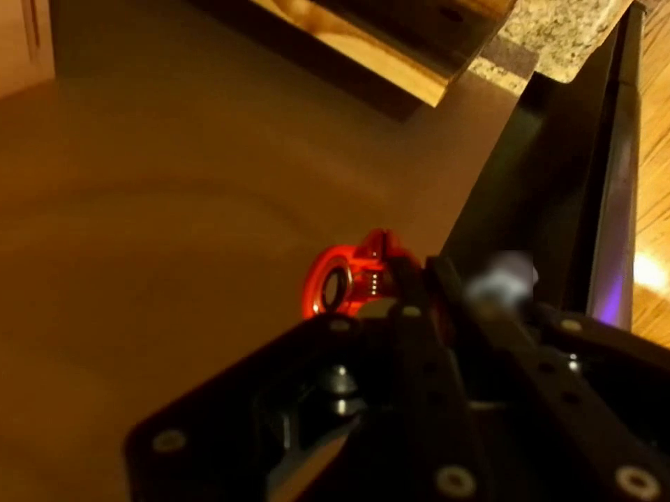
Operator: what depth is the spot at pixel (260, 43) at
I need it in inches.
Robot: Roughly 20.8 in.
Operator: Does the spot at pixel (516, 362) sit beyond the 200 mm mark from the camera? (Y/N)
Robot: N
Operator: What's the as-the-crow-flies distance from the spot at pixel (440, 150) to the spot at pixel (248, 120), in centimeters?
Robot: About 18.7 cm.
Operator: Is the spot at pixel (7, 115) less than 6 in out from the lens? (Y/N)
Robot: N
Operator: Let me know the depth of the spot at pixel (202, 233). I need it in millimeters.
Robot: The camera is 358 mm from the spot at pixel (202, 233).
